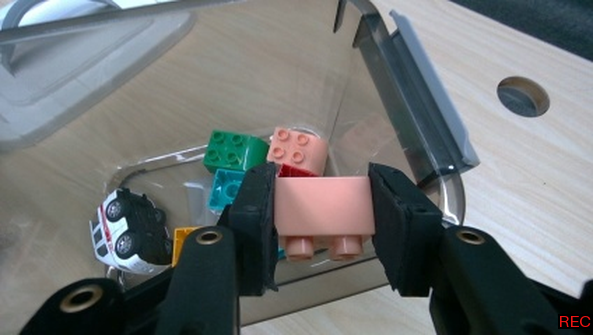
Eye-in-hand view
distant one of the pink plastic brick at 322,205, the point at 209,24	The point at 209,24
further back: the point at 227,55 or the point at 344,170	The point at 344,170
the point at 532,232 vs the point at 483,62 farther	The point at 483,62
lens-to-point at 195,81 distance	220 mm
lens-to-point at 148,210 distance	228 mm
